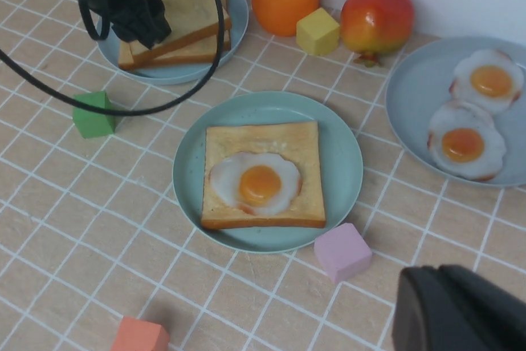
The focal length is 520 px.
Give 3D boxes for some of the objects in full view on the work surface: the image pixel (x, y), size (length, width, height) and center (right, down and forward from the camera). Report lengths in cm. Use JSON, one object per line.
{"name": "pink block", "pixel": [341, 251], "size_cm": [3.9, 3.7, 3.5], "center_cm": [6.8, 7.2, 46.0]}
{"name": "yellow block", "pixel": [318, 33], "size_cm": [3.6, 3.6, 3.6], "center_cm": [6.2, -15.7, 60.0]}

